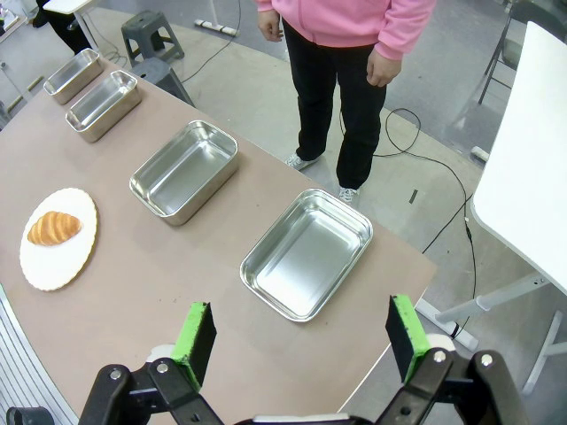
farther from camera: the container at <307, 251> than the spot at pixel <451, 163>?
no
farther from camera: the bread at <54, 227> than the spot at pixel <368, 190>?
no
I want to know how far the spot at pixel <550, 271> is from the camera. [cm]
Approximately 45 centimetres.
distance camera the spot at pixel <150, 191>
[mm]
Close to 562 millimetres.
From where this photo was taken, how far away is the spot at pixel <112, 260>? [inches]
That's 20 inches.
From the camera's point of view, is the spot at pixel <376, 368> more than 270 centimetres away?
no
